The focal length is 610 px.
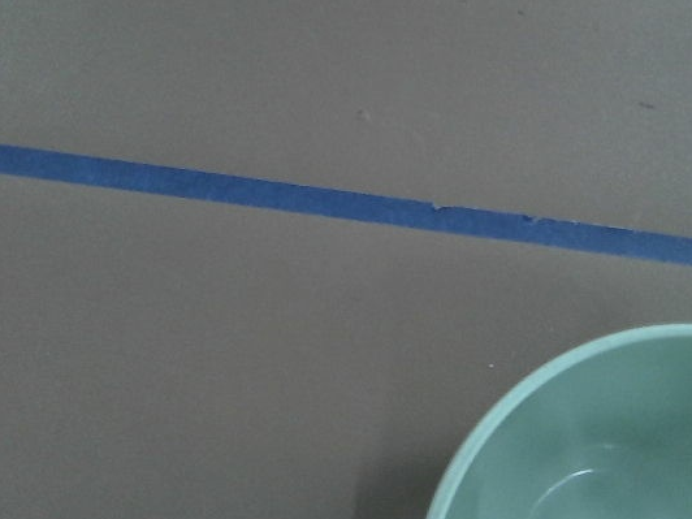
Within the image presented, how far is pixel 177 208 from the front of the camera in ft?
0.664

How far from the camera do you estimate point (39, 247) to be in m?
0.198

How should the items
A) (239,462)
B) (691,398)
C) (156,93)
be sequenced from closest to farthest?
(691,398), (239,462), (156,93)

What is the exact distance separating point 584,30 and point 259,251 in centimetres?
14.3

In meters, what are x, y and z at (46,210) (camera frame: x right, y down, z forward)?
(-0.097, -0.016, 0.201)

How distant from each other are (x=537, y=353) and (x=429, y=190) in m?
0.065

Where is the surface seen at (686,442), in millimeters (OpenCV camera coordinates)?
(100, 54, 171)

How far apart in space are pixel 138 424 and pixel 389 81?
14.1 centimetres

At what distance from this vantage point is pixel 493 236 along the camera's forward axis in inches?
7.99

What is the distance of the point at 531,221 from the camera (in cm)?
20.4

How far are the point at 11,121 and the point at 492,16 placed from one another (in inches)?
6.70

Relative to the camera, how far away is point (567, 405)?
6.60 inches

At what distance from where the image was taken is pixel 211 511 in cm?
18.2

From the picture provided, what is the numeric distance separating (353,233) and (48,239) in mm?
98

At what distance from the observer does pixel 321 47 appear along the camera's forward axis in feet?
0.710

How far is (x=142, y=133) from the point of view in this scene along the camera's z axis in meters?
0.208

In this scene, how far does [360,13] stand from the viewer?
220 mm

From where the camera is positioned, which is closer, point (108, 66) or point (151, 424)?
point (151, 424)

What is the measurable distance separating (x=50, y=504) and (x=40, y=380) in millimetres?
37

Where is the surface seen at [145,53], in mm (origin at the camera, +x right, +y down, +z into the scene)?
(-69, -71, 214)

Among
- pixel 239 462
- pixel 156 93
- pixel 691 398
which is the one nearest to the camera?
pixel 691 398

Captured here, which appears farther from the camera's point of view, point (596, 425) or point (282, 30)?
point (282, 30)

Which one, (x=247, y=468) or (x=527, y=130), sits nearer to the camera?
(x=247, y=468)
